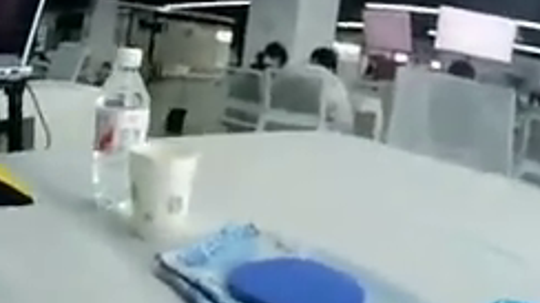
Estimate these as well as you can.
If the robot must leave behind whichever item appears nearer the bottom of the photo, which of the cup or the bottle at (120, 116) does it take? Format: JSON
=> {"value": "the bottle"}
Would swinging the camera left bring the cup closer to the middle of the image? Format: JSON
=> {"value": "yes"}
